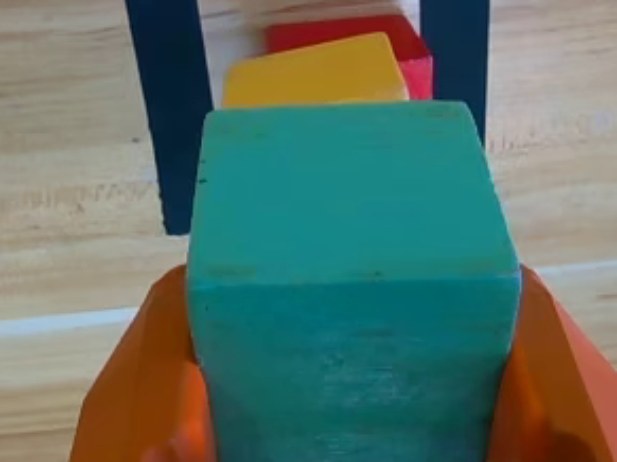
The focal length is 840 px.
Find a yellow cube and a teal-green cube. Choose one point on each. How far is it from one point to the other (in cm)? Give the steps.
Yellow cube: at (344, 70), depth ≈ 18.3 cm
Teal-green cube: at (355, 276), depth ≈ 10.0 cm
Difference in the image plane ≈ 4.2 cm
Depth difference = 18.3 − 10.0 = 8.3 cm
Distance = √(difference in the image plane² + depth difference²) = √(4.2² + 8.3²) = 9.3 cm
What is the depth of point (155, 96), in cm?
24.6
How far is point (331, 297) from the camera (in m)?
0.101
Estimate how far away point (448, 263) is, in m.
0.101
